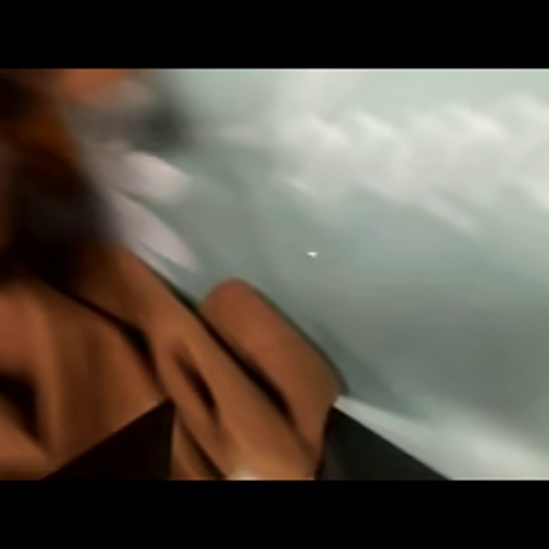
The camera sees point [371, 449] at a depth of 14.9 cm.
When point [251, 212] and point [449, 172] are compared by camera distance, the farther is point [251, 212].
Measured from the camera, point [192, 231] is 17.6 cm away.
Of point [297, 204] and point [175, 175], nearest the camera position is point [297, 204].
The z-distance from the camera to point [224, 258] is 17.4 cm.
